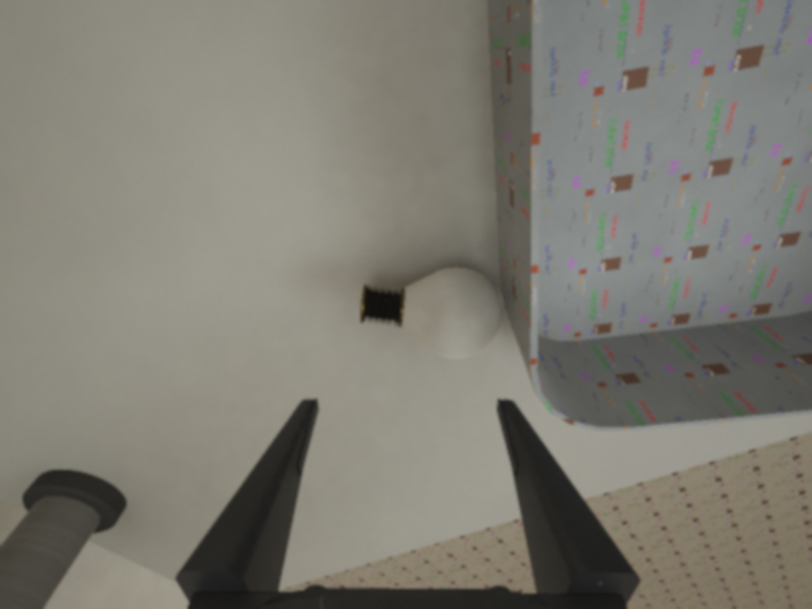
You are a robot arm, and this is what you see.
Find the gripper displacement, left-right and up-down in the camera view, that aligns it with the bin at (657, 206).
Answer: right 15.0 centimetres and up 3.6 centimetres
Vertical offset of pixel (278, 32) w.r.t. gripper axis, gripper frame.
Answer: up 12.2 centimetres
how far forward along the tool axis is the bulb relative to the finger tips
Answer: 8.3 centimetres
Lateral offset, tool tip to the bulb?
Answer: right 1.9 centimetres
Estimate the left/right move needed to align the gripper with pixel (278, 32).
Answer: left 6.4 centimetres
